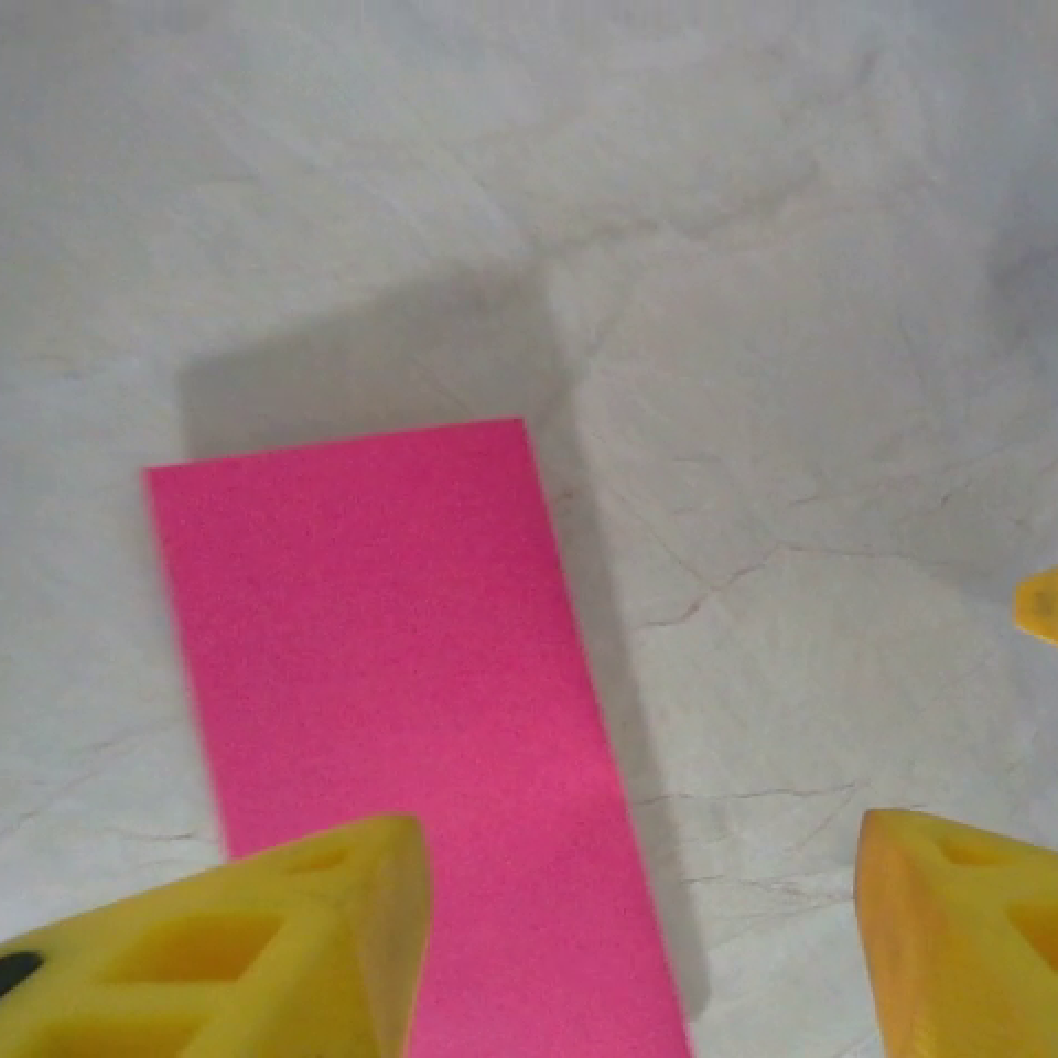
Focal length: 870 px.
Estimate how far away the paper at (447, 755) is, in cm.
21.7
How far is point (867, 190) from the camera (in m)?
0.378
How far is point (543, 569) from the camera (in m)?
0.245
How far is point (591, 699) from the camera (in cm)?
24.4
